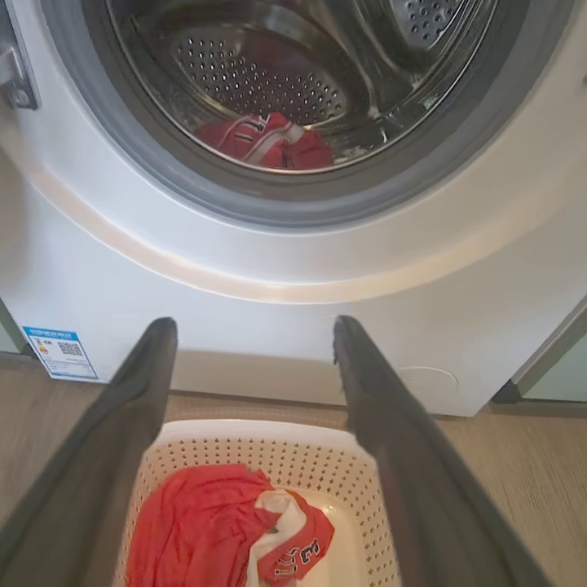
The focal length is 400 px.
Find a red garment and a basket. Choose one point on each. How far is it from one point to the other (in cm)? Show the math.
Red garment: at (201, 523), depth ≈ 42.3 cm
Basket: at (311, 457), depth ≈ 44.2 cm
Offset in the image plane ≈ 13.4 cm
Depth offset = 44.2 − 42.3 = 1.9 cm
Straight-line distance = √(offset in the image plane² + depth offset²) = √(13.4² + 1.9²) = 13.5 cm
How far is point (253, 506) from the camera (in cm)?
44.5
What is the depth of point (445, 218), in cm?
34.1
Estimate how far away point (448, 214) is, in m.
0.337
